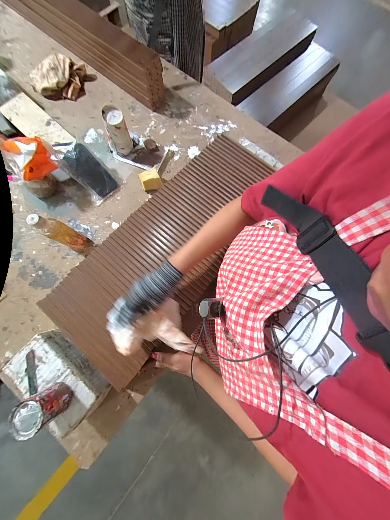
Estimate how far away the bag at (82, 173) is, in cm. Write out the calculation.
Edges: (53, 144), (107, 198)
Physical size ≈ 25.4 cm
Apparent size = √((107 − 53)² + (198 − 144)²) = 76 px
Focal length ≈ 170 px
Depth = focal length × physical size / apparent size = 170 × 25.4 / 76 = 56.8 cm
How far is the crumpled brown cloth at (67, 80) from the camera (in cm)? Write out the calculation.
Edges: (40, 62), (83, 95)
Physical size ≈ 21.6 cm
Apparent size = √((83 − 40)² + (95 − 62)²) = 54 px
Depth = focal length × physical size / apparent size = 170 × 21.6 / 54 = 68.0 cm
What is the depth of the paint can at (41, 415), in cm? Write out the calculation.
Edges: (10, 434), (69, 386)
Physical size ≈ 15.6 cm
Apparent size = √((69 − 10)² + (434 − 386)²) = 76 px
Depth = focal length × physical size / apparent size = 170 × 15.6 / 76 = 34.9 cm
